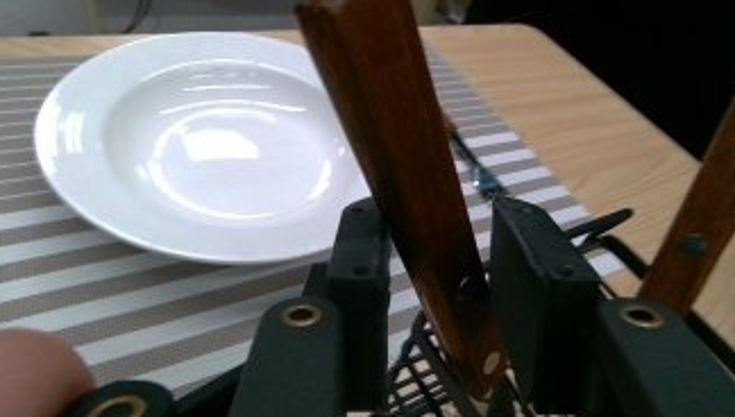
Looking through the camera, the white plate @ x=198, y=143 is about 13 in away.
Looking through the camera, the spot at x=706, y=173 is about 5 in away.
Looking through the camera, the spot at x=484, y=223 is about 13 in away.
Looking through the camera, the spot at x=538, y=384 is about 3 in away.
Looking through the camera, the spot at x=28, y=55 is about 14 in away.
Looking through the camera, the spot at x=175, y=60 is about 13 in away.
